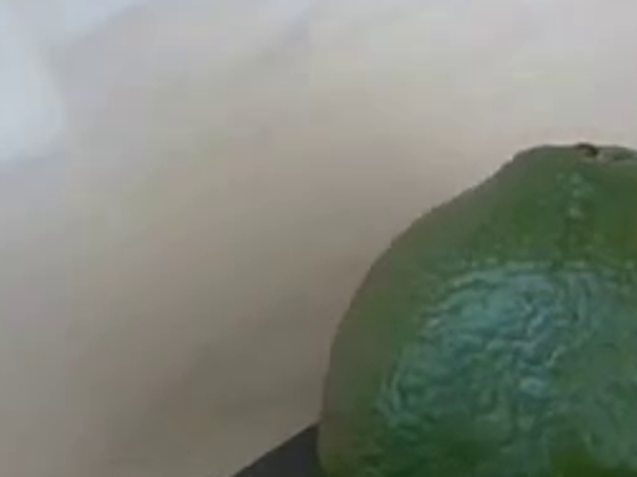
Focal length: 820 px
- real distance the spot at (554, 3) to the spot at (34, 351): 98 mm
- the spot at (442, 3) range from camera: 131 mm
- the spot at (105, 74) depth: 126 mm
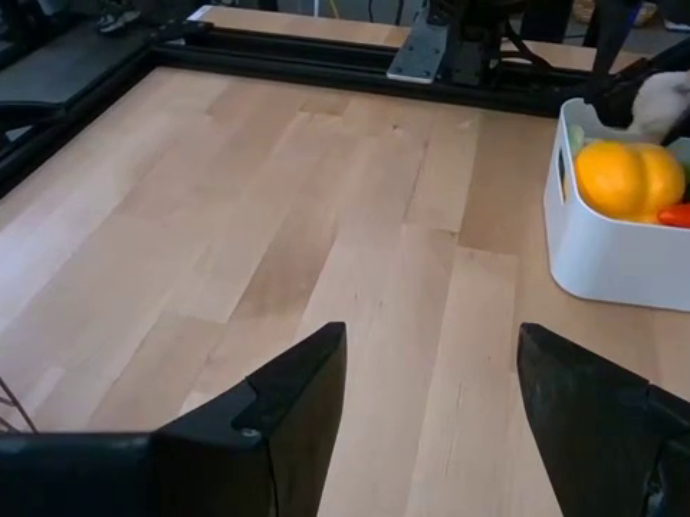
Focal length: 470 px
- real distance the spot at (568, 318) to the spot at (373, 280): 137 mm
- the spot at (377, 438) range from camera: 259 mm
- the spot at (5, 33) depth: 2541 mm
